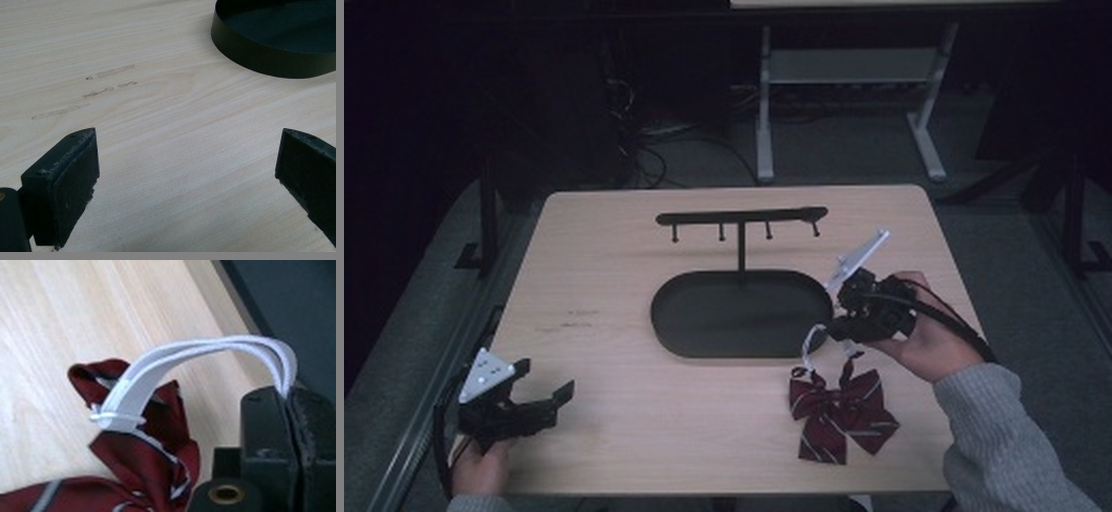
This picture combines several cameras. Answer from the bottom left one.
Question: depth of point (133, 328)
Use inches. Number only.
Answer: 9.8

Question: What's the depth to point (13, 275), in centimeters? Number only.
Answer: 26.4

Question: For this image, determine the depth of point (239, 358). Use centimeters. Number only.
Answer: 23.7

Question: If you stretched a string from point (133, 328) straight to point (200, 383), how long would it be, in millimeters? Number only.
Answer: 48

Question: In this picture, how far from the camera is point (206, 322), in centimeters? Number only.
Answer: 24.3

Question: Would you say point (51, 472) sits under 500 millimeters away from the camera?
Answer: yes

